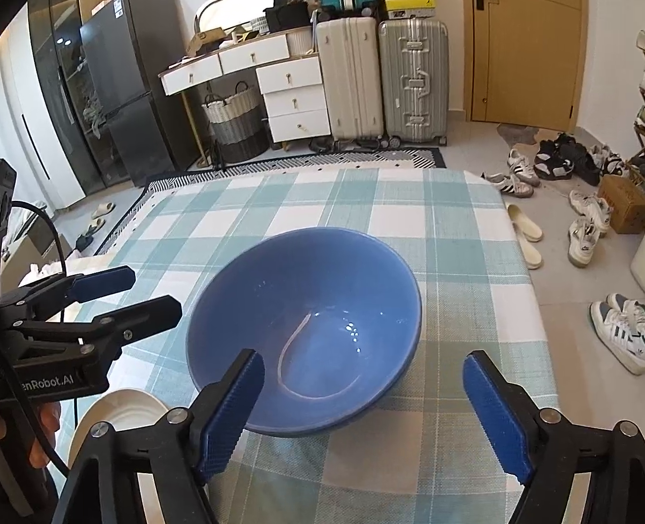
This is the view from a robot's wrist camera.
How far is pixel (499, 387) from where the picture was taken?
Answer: I'd say 0.08 m.
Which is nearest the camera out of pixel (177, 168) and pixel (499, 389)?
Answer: That's pixel (499, 389).
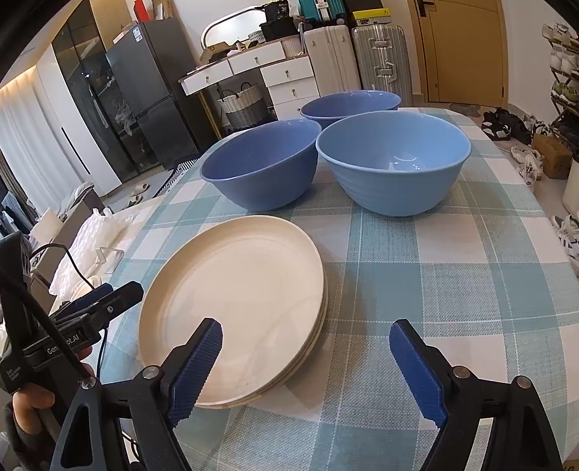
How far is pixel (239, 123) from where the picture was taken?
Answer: I'd say 1.93 m.
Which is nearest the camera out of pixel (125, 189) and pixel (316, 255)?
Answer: That's pixel (316, 255).
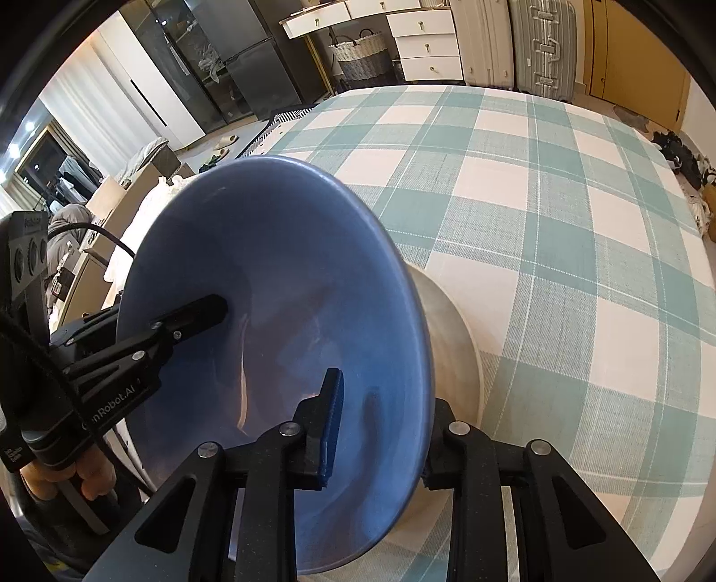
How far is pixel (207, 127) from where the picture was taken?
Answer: I'd say 2.11 m.
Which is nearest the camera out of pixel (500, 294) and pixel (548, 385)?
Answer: That's pixel (548, 385).
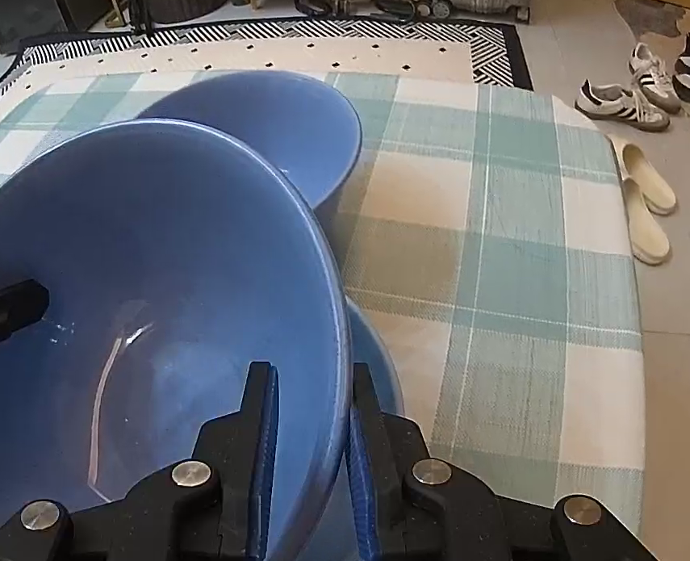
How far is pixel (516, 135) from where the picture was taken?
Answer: I'd say 0.42 m.
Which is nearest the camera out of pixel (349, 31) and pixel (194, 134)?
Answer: That's pixel (194, 134).
